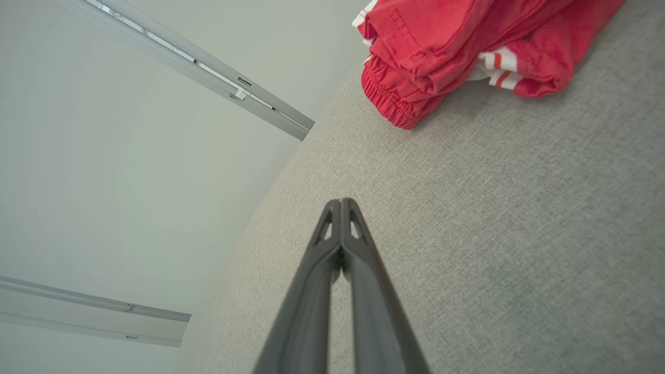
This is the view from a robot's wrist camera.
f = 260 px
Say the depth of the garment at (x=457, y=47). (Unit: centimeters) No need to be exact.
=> That's 14 centimeters.
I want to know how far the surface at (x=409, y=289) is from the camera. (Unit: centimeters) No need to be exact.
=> About 17 centimeters.
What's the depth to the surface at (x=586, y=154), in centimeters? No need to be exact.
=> That's 12 centimeters.
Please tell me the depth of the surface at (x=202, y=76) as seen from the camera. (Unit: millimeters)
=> It's about 604 millimeters away.
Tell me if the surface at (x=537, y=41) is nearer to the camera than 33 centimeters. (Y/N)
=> Y
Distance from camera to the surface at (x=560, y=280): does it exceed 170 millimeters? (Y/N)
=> N
